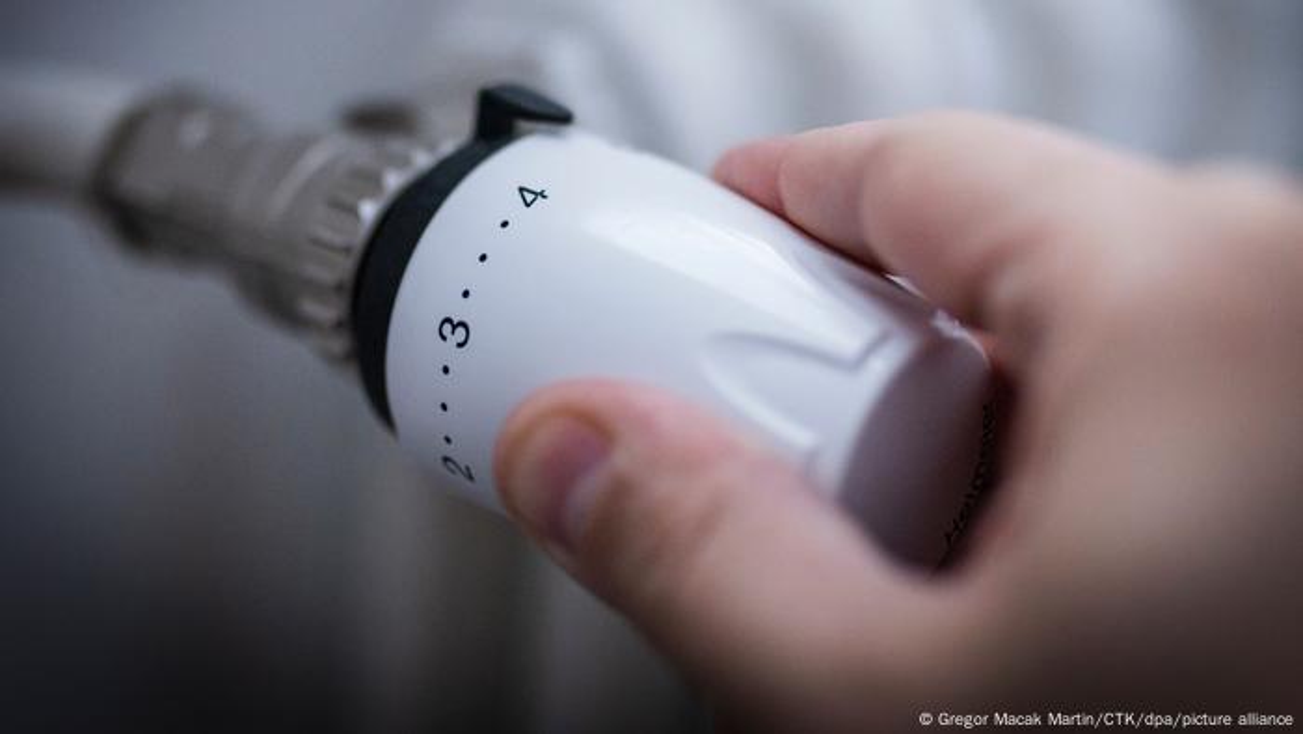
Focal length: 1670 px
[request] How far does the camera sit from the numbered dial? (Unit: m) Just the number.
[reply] 0.188
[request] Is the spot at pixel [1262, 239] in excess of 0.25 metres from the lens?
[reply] nope
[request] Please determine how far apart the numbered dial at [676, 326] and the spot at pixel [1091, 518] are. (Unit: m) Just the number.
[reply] 0.053
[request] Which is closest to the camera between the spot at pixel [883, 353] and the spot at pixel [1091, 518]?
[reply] spot at pixel [1091, 518]
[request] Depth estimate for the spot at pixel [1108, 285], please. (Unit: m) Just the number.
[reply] 0.164
